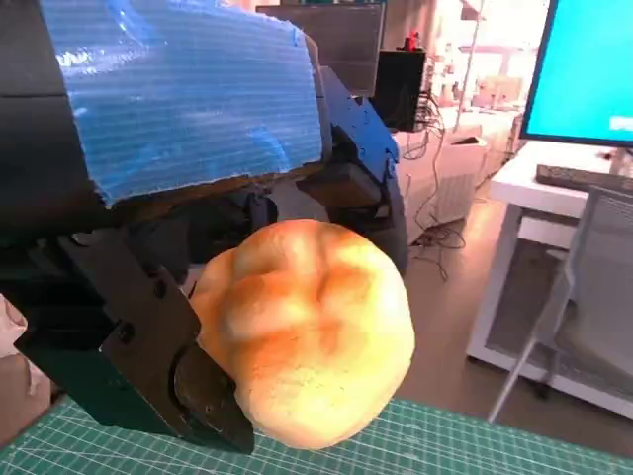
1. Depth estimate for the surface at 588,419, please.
It's about 1275 millimetres away.
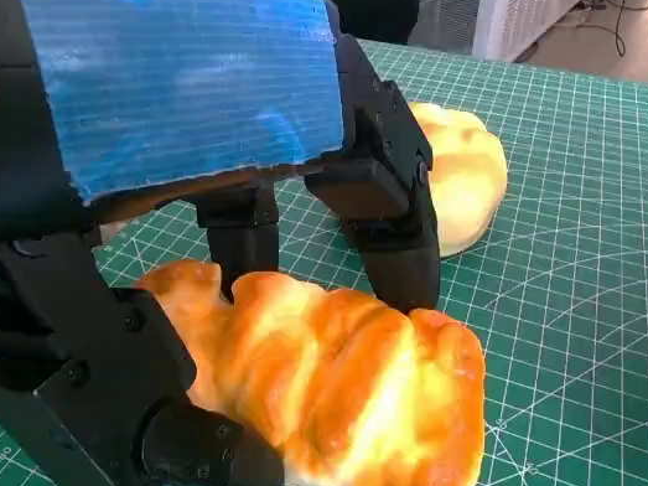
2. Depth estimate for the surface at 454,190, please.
It's about 190 millimetres away.
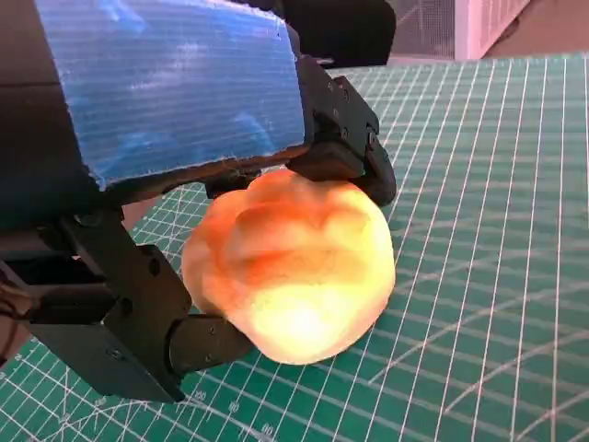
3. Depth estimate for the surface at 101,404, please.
It's about 147 millimetres away.
